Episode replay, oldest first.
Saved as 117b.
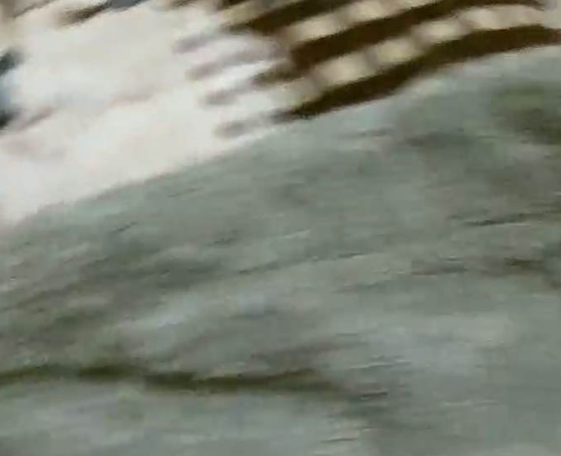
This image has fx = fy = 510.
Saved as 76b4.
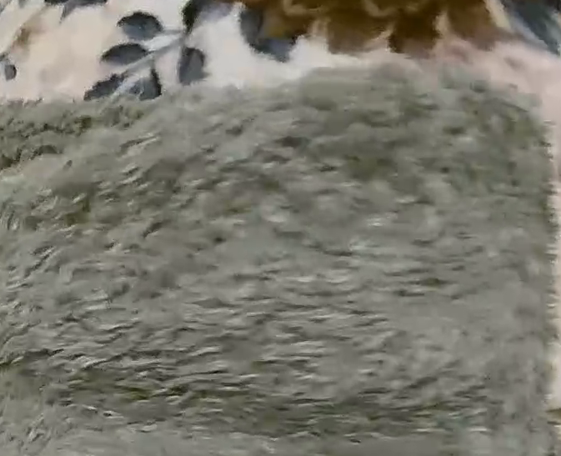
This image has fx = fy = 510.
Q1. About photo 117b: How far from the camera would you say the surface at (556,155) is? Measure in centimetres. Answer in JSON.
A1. {"result_cm": 19.8}

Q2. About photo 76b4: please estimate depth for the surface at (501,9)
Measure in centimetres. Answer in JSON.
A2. {"result_cm": 18.9}

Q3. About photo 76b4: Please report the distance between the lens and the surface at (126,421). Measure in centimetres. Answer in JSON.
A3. {"result_cm": 13.1}

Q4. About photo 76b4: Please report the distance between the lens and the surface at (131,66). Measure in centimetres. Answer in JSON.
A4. {"result_cm": 23.3}

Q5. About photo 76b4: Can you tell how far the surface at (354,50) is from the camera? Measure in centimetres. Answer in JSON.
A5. {"result_cm": 20.2}

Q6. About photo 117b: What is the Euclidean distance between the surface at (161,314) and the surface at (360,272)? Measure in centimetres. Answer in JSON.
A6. {"result_cm": 7.8}

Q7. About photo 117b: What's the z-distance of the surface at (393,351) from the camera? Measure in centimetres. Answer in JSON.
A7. {"result_cm": 18.3}

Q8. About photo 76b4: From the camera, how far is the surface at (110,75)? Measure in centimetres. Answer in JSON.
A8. {"result_cm": 23.5}

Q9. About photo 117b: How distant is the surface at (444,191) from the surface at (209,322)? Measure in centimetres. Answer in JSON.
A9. {"result_cm": 10.5}

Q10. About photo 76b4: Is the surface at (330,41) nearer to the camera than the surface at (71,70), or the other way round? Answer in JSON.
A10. {"result": "surface at (330,41)"}

